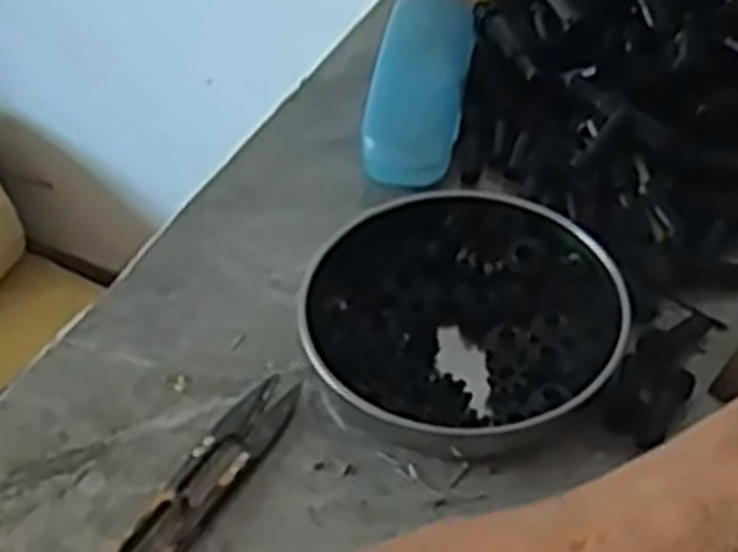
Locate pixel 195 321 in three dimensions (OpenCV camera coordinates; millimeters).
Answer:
(-80, 21, 529)

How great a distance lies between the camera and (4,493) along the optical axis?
460mm

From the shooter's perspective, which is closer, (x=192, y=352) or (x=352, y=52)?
(x=192, y=352)

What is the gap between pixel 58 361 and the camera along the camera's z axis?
0.512 metres

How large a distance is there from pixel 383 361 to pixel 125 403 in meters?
0.114

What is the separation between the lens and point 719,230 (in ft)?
1.807

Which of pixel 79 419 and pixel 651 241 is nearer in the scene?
pixel 79 419

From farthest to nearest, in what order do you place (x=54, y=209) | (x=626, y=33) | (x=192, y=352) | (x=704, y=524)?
(x=54, y=209), (x=626, y=33), (x=192, y=352), (x=704, y=524)

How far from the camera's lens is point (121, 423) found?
487mm

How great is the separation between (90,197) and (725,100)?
1.100 metres

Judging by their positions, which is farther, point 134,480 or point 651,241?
point 651,241

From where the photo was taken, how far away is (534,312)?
20.09 inches

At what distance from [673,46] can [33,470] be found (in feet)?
1.320

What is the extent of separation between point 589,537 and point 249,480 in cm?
26.3

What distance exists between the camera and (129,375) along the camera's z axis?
0.506 metres

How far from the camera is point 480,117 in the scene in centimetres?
61.2

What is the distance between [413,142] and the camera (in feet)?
1.925

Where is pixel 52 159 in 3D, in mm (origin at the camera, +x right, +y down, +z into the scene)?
(-410, -151, 1488)

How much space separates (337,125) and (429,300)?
0.491 feet

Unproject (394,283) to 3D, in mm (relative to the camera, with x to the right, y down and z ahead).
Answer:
(12, 4, 527)

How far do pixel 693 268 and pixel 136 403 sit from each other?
0.268 metres

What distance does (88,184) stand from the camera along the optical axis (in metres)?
1.531

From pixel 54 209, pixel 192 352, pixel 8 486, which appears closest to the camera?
pixel 8 486
